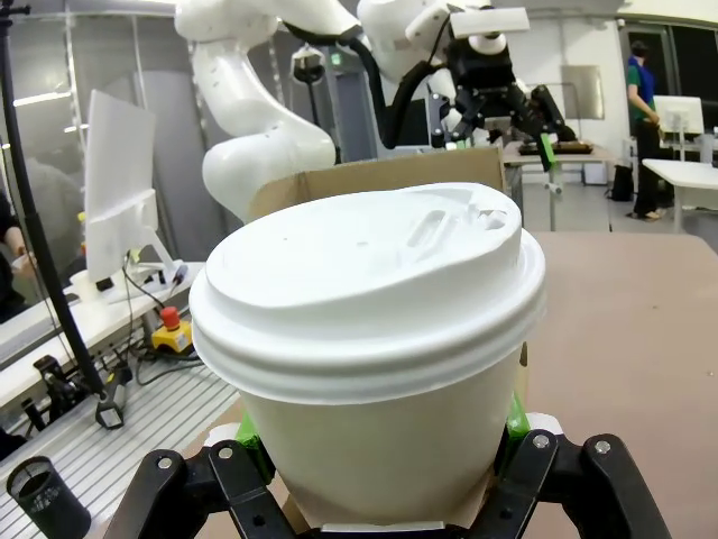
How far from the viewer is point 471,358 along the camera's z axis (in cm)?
6.8

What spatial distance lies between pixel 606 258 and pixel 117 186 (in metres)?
0.986

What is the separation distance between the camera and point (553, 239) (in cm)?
69.6

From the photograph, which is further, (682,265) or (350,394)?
(682,265)

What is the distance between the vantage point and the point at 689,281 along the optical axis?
440 millimetres

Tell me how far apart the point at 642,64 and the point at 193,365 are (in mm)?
4379

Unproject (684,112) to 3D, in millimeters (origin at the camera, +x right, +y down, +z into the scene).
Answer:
(3555, -1804, 3154)

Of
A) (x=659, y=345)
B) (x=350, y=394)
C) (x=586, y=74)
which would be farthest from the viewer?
(x=586, y=74)

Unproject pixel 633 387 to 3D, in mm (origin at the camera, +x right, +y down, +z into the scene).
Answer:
(245, 98, 298)

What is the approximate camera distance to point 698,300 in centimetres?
39.3

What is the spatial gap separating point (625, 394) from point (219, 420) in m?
0.382

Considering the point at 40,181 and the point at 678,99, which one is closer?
the point at 40,181

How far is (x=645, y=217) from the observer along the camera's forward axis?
3.320m

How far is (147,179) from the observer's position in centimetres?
111.5

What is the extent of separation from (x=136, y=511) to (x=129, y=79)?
10.896 ft

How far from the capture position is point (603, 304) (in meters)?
0.444

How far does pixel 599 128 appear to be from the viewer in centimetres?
485.4

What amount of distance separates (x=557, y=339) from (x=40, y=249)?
63.9 centimetres

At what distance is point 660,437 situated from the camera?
238mm

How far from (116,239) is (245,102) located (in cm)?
38.3

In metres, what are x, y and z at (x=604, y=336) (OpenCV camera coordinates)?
(0.264, 0.063, 0.384)

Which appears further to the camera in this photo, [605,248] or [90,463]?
[605,248]

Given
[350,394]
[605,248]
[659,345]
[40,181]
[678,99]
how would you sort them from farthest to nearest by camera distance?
[678,99] → [40,181] → [605,248] → [659,345] → [350,394]
